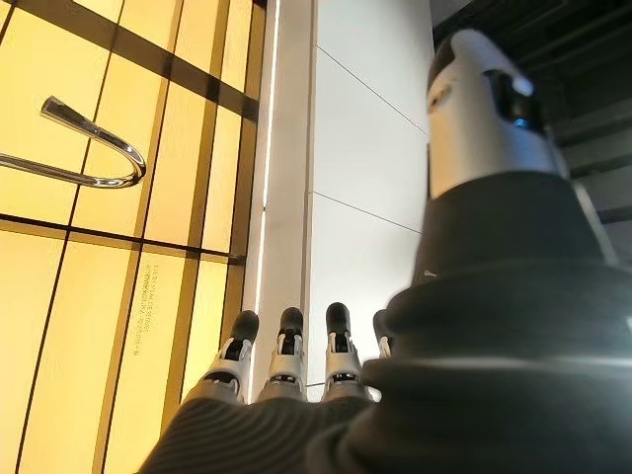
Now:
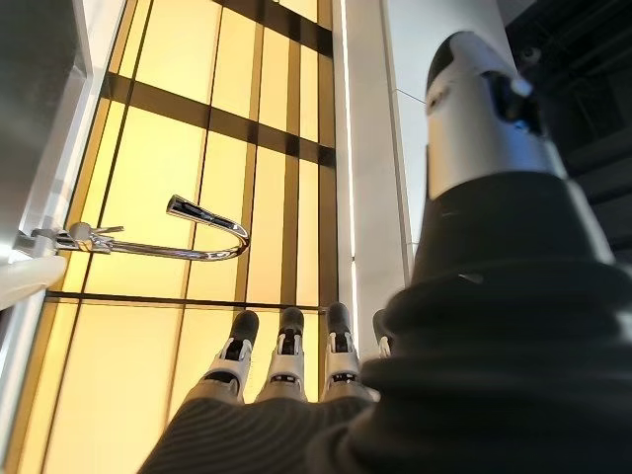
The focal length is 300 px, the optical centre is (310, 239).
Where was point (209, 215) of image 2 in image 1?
[93, 127]
